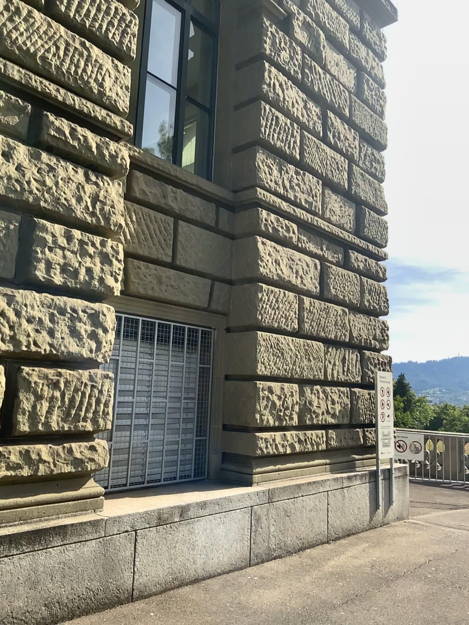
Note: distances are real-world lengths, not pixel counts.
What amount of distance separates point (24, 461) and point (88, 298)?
1191 mm

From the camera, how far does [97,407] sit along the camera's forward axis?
380 centimetres

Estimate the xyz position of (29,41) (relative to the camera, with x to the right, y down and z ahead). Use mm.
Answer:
(-1425, -1845, 3648)

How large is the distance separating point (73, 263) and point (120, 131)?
4.09 ft

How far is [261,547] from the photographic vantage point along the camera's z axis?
15.6 ft

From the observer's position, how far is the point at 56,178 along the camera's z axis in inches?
147

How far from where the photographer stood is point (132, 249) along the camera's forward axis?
4.55m

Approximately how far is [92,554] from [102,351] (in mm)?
1378

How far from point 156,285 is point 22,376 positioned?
5.67 ft

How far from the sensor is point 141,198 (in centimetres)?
472

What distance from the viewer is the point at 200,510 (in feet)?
14.1

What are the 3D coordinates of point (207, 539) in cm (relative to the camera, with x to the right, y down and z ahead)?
(-21, 192, 430)

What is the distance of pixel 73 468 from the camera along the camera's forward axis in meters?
3.61

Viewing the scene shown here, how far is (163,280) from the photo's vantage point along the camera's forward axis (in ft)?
16.3

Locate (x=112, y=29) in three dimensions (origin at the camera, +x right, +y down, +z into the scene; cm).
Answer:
(-99, -226, 427)

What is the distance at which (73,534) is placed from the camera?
135 inches

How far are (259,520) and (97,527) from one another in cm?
172
